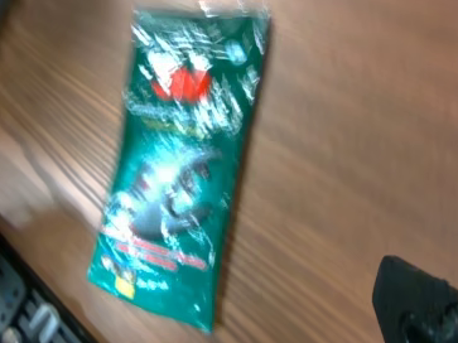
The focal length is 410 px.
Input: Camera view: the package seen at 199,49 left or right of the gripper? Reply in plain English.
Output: To grasp the package seen at 199,49, the jaws have to slide right.
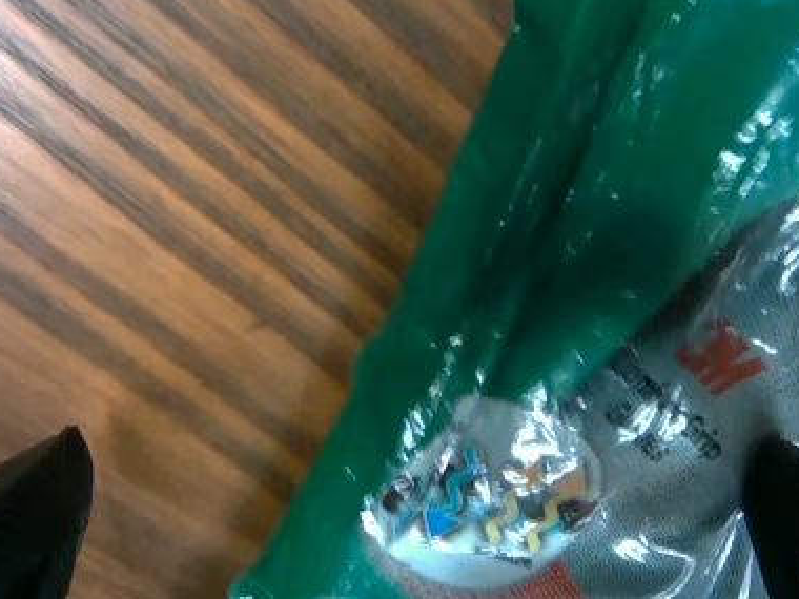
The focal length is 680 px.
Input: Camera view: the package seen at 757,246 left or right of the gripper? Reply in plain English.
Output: To grasp the package seen at 757,246, the jaws have to slide right.
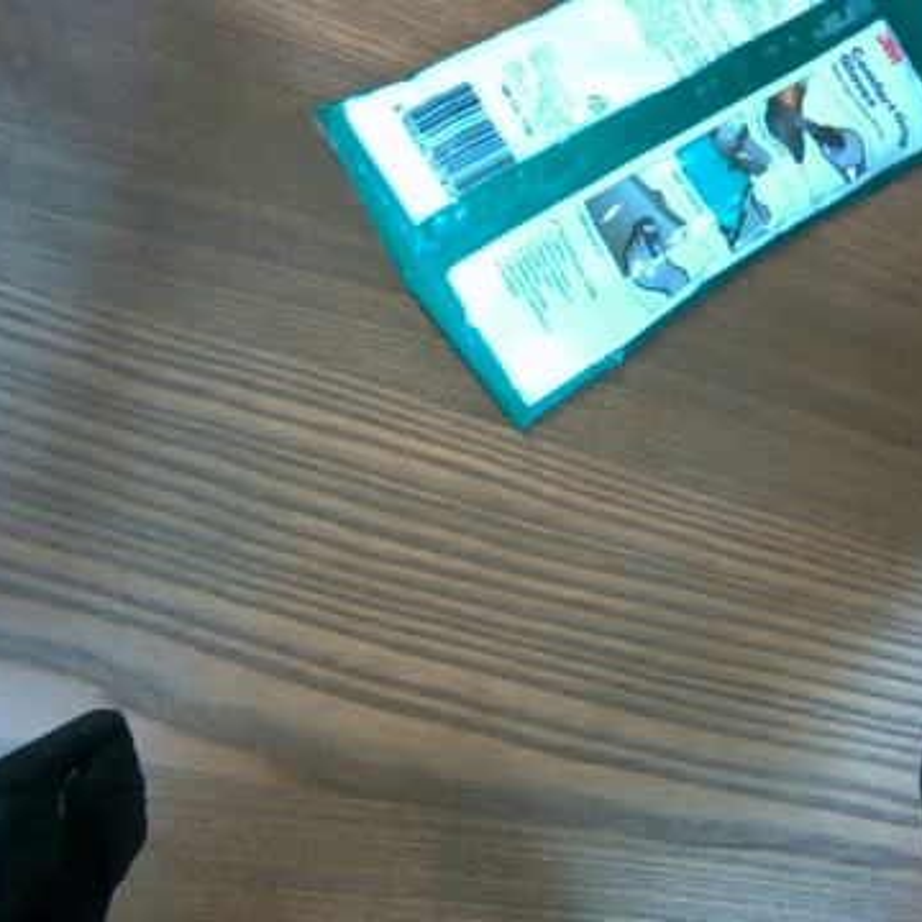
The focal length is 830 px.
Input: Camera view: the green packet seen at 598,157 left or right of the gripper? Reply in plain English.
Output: To grasp the green packet seen at 598,157, the jaws have to slide right.
